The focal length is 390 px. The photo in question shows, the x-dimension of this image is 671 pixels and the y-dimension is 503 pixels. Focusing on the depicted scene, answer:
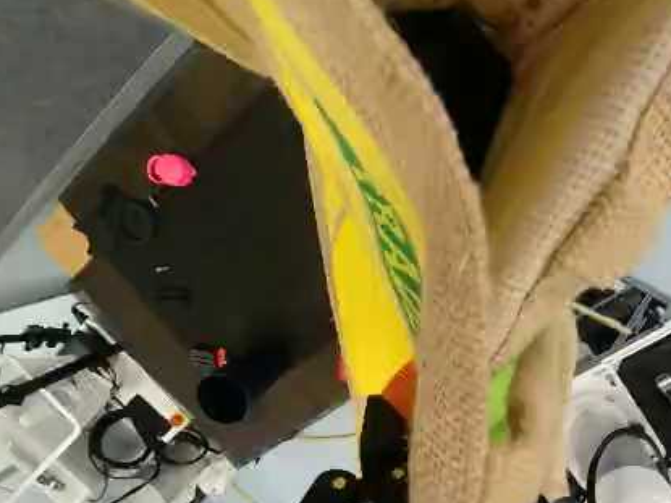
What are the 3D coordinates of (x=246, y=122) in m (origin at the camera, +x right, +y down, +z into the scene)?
(-0.136, -0.205, 0.723)

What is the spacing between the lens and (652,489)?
1.415ft

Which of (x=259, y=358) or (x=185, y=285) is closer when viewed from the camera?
(x=259, y=358)

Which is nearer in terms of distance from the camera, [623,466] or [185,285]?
[623,466]

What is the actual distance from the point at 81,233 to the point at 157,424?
1.791 feet

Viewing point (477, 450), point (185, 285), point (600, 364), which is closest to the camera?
point (477, 450)

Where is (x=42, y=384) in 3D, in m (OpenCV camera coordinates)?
(-0.543, 0.256, 0.826)

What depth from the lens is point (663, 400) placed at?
2.113ft

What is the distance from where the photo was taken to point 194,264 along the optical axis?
796 mm

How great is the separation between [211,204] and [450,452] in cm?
73.2

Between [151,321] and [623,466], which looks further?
[151,321]

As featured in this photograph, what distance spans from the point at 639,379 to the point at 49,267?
4.497 ft

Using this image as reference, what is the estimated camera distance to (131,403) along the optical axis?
111.2 cm

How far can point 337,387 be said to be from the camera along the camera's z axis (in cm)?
74.5

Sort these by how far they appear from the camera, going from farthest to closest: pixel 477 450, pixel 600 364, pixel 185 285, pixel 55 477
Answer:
1. pixel 55 477
2. pixel 185 285
3. pixel 600 364
4. pixel 477 450

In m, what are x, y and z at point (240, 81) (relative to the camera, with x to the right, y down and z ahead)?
(-0.142, -0.264, 0.717)

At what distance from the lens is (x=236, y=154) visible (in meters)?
0.741

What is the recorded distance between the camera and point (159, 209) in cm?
80.0

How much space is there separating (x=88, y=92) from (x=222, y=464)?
37.18 inches

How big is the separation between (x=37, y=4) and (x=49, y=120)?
20.7cm

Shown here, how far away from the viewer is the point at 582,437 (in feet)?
1.962

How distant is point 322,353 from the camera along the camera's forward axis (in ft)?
2.443

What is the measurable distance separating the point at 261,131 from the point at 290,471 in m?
1.486
